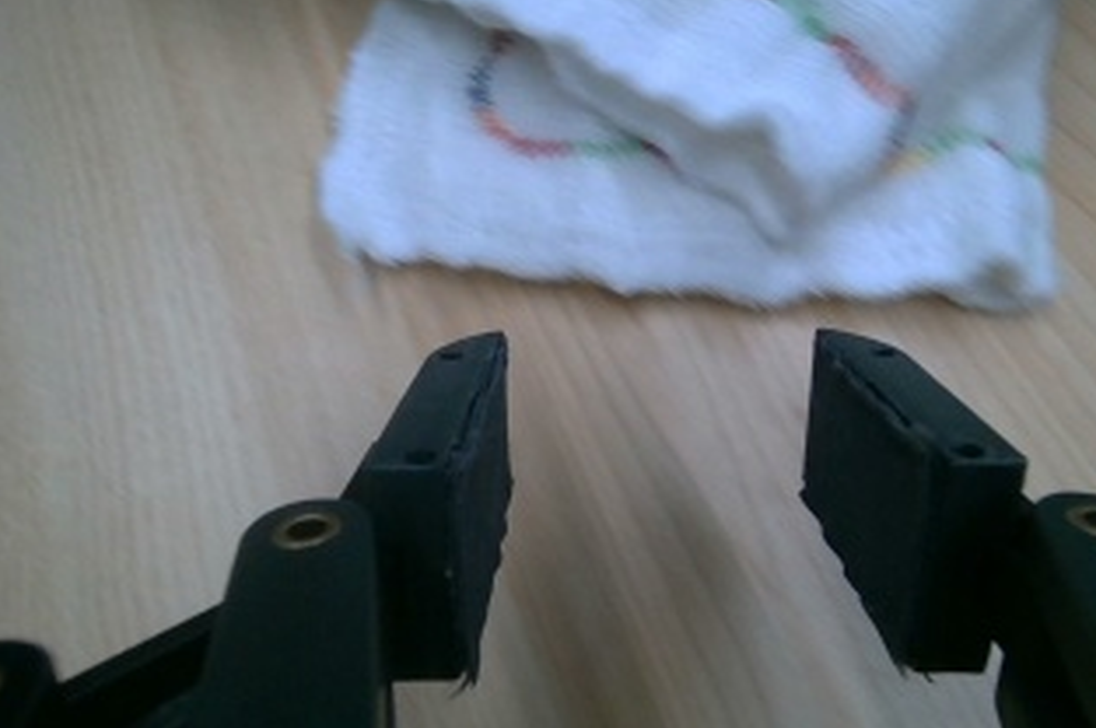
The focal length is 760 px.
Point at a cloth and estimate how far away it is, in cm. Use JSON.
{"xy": [744, 131], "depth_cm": 13.2}
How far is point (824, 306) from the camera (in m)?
0.146
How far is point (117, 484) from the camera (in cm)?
11.9
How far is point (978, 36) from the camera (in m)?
0.146
